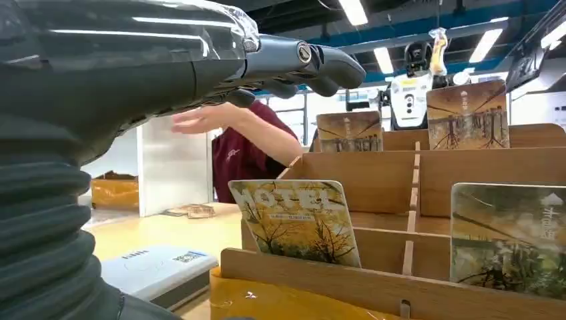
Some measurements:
Give the depth of pixel (224, 283) relative to the camera. (Unit: mm) -> Approx. 133 mm
Report the point-to-point distance between pixel (197, 297) and pixel (224, 283). (Unit: mm) -> Approx. 87 mm
I want to know how far pixel (197, 297) is from the camera. (Unit: mm) -> Approx. 202 mm
